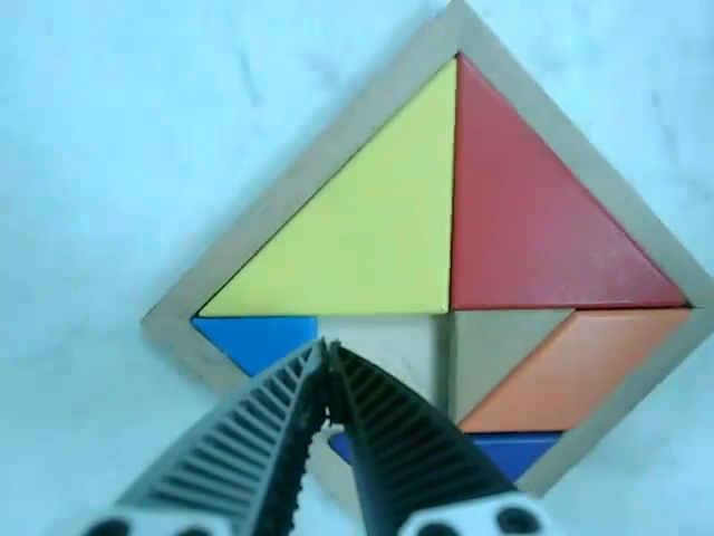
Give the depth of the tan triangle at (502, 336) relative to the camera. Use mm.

I'd say 147 millimetres.

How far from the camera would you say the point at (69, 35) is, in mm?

I'd estimate 140 millimetres.

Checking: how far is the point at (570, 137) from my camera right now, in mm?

Approximately 140 millimetres.

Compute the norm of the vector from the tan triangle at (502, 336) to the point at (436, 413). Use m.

It comes to 0.054 metres.

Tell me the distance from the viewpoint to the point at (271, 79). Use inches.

5.6 inches, roughly.

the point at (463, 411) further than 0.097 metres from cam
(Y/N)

Y

